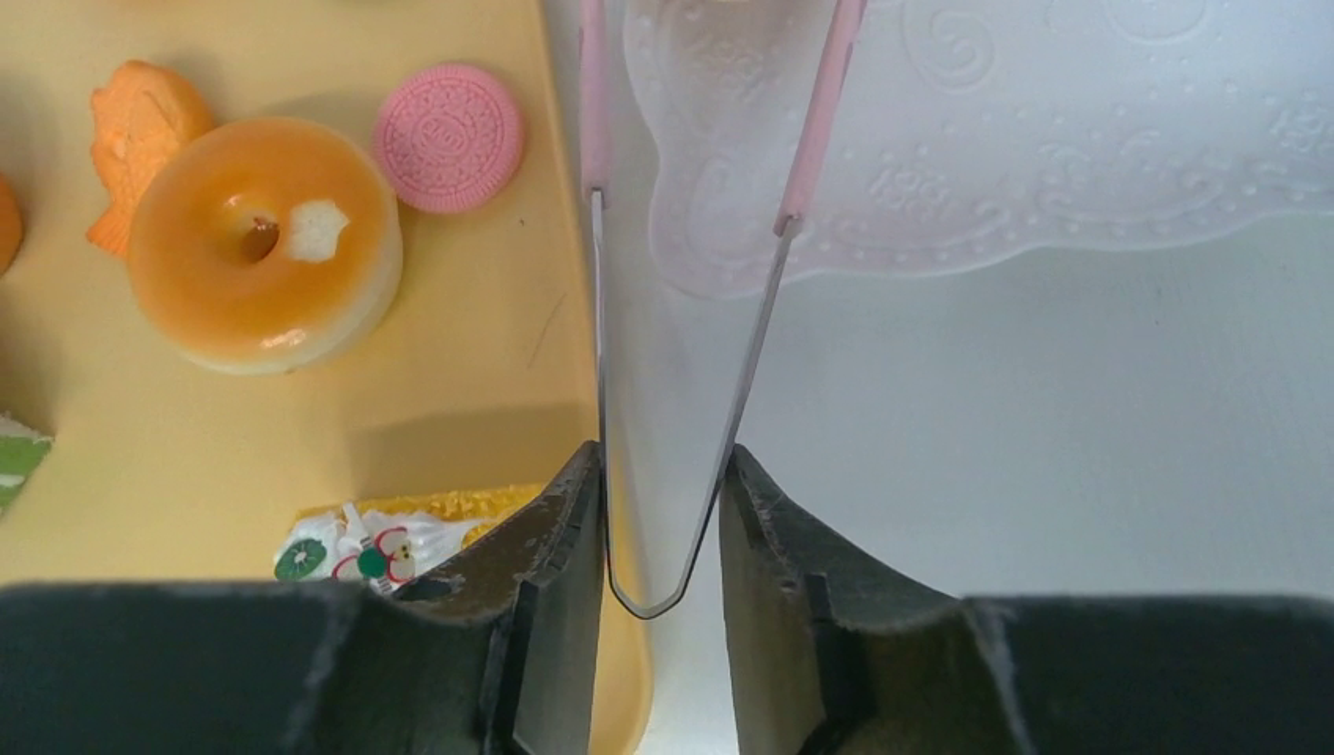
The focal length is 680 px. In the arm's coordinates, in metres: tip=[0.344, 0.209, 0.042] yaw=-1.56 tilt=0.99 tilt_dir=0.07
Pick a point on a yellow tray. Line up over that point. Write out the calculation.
Yellow tray: pixel (197, 455)
Going straight down, the gripper lands at: (677, 452)
Error right in the picture ≈ -0.140 m
Error up in the picture ≈ -0.002 m
Picture right, in the arm's axes = (cos(yaw), sin(yaw)) = (cos(-1.56), sin(-1.56)) = (0.011, -1.000)
Picture up, in the arm's axes = (-sin(yaw), cos(yaw)) = (1.000, 0.011)
Move = error right × picture right + error up × picture up = -0.140 × (0.011, -1.000) + (-0.002) × (1.000, 0.011) = (-0.004, 0.140) m
Goal = tip + move = (0.344, 0.209) + (-0.004, 0.140) = (0.340, 0.349) m
Length of the move = √((-0.004)² + 0.140²) = 0.140 m
Lined up to begin with (within 0.02 m)? 0.140 ≥ 0.02, so no
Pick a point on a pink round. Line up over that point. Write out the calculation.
Pink round: pixel (452, 125)
Going straight down, the gripper lands at: (677, 452)
Error right in the picture ≈ -0.064 m
Error up in the picture ≈ 0.092 m
Picture right, in the arm's axes = (cos(yaw), sin(yaw)) = (cos(-1.56), sin(-1.56)) = (0.011, -1.000)
Picture up, in the arm's axes = (-sin(yaw), cos(yaw)) = (1.000, 0.011)
Move = error right × picture right + error up × picture up = -0.064 × (0.011, -1.000) + 0.092 × (1.000, 0.011) = (0.091, 0.065) m
Goal = tip + move = (0.344, 0.209) + (0.091, 0.065) = (0.435, 0.274) m
Length of the move = √(0.091² + 0.065²) = 0.112 m
Lined up to begin with (within 0.02 m)? 0.112 ≥ 0.02, so no
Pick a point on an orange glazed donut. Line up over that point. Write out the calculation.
Orange glazed donut: pixel (266, 239)
Going straight down, the gripper lands at: (677, 452)
Error right in the picture ≈ -0.102 m
Error up in the picture ≈ 0.053 m
Picture right, in the arm's axes = (cos(yaw), sin(yaw)) = (cos(-1.56), sin(-1.56)) = (0.011, -1.000)
Picture up, in the arm's axes = (-sin(yaw), cos(yaw)) = (1.000, 0.011)
Move = error right × picture right + error up × picture up = -0.102 × (0.011, -1.000) + 0.053 × (1.000, 0.011) = (0.052, 0.103) m
Goal = tip + move = (0.344, 0.209) + (0.052, 0.103) = (0.396, 0.312) m
Length of the move = √(0.052² + 0.103²) = 0.115 m
Lined up to begin with (within 0.02 m)? 0.115 ≥ 0.02, so no
